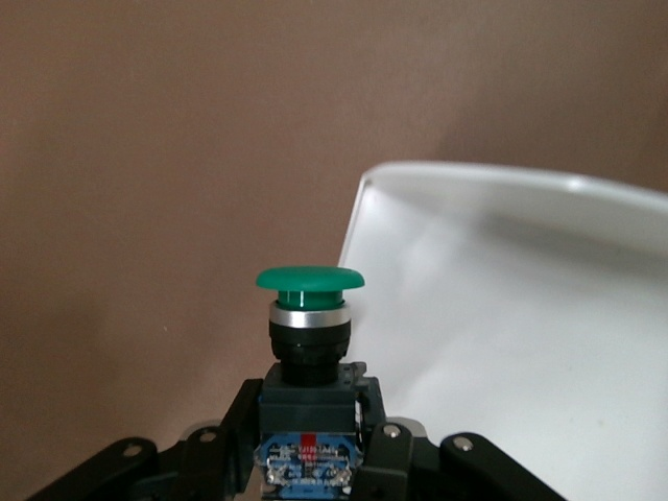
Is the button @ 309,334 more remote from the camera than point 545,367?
no
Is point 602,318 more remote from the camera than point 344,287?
yes
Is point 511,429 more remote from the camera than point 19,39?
no
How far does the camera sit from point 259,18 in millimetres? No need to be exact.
288 millimetres
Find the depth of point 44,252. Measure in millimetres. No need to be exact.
293 millimetres
